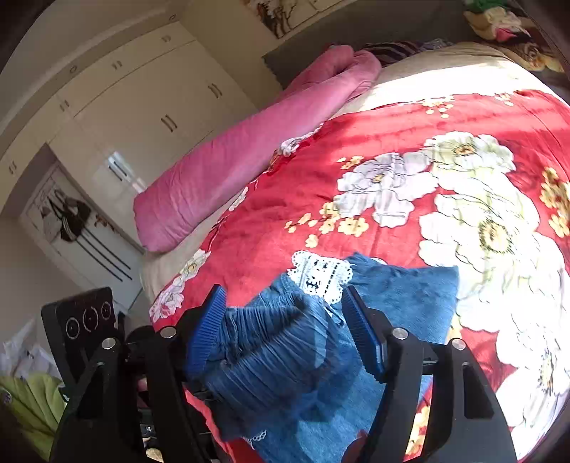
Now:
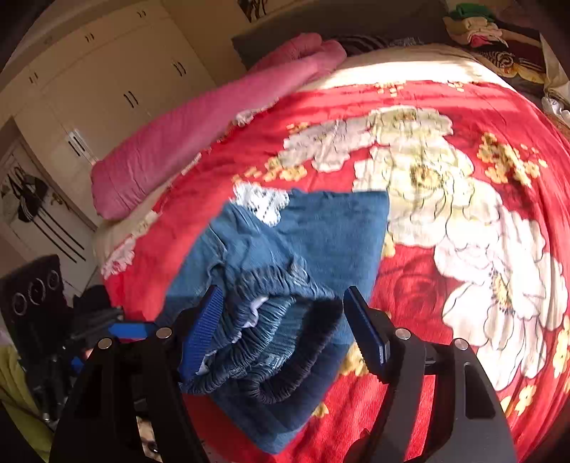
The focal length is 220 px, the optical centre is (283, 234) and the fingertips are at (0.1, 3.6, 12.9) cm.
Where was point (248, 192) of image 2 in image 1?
[307, 263]
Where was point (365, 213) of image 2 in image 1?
[434, 298]
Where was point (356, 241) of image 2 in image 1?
[424, 328]
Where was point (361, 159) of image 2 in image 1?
[426, 211]
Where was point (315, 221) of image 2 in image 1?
[380, 302]
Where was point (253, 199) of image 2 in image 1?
[313, 273]
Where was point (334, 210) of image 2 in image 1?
[401, 291]
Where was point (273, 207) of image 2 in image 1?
[335, 282]
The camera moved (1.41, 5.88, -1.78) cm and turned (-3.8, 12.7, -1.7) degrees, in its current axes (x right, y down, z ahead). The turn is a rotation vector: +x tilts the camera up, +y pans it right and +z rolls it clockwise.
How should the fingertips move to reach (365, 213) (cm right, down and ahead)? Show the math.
Same point in image 1: (434, 298)
Lens distortion: too large to triangulate
Depth by eye: about 16.6 cm
Right of the camera: about 6.6 cm
Down from the camera: about -1.7 cm
Offset = (right, down, depth) - fingertips = (6.6, -1.7, 16.6) - (0.1, 3.6, 12.9) = (6.5, -5.3, 3.7) cm
Is that point where the fingertips would close? no
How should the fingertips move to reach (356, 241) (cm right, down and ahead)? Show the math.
Same point in image 1: (424, 328)
Lens distortion: too large to triangulate
Depth by eye: about 15.9 cm
Right of the camera: about 5.6 cm
Down from the camera: about 0.5 cm
Offset = (right, down, depth) - fingertips = (5.6, 0.5, 15.9) - (0.1, 3.6, 12.9) = (5.5, -3.1, 3.0) cm
Is that point where the fingertips would close? no
